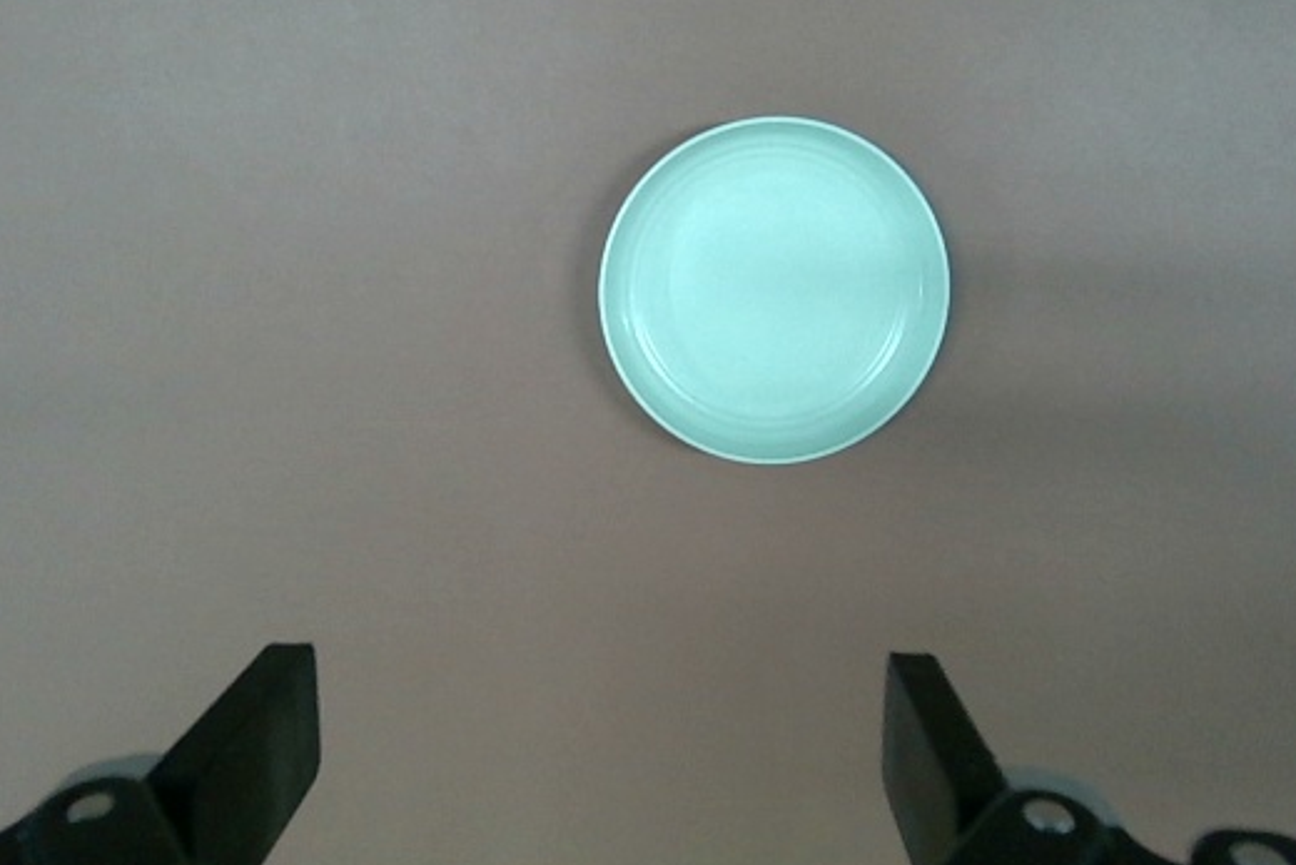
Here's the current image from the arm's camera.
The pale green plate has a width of 8.0 in.
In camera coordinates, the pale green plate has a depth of 22.2 in.
